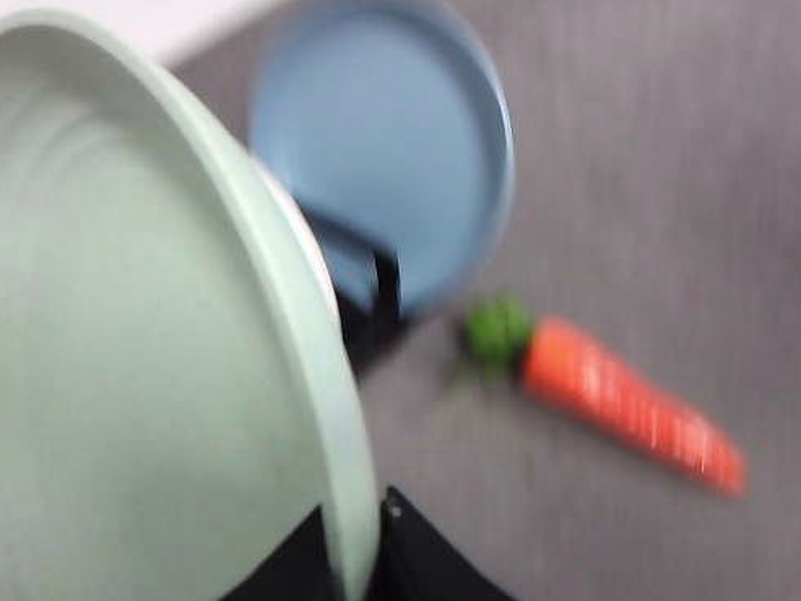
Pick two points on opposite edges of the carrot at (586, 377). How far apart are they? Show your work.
Real size ~ 19.1 cm
Endpoints: (469, 317), (743, 458)
Size in the image = sqrt((743 - 469)**2 + (458 - 317)**2) = 308 px
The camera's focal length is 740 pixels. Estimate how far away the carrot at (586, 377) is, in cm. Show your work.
Depth = focal length * real size / size in the image = 740 * 19.1 / 308 = 45.9 cm
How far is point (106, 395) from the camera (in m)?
0.176
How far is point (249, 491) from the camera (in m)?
0.144
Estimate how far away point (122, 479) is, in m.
0.177
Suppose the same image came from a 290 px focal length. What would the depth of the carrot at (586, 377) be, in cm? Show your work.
Depth = focal length * real size / size in the image = 290 * 19.1 / 308 = 18.0 cm
